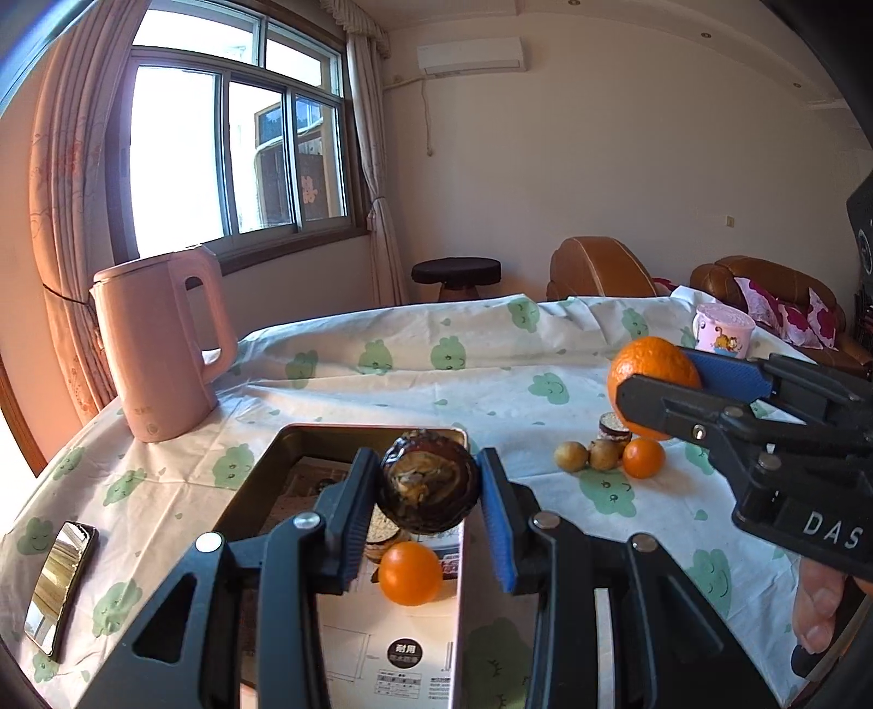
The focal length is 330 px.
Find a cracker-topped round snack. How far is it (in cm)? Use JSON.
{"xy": [431, 481], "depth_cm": 10.0}
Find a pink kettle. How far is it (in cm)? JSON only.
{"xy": [162, 375], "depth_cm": 29.6}
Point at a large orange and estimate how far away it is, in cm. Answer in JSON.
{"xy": [653, 358], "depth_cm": 10.9}
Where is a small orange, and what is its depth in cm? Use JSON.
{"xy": [410, 572], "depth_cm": 15.0}
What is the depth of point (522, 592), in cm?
6.4
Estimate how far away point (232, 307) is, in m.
1.185
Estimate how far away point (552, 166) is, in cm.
196.1
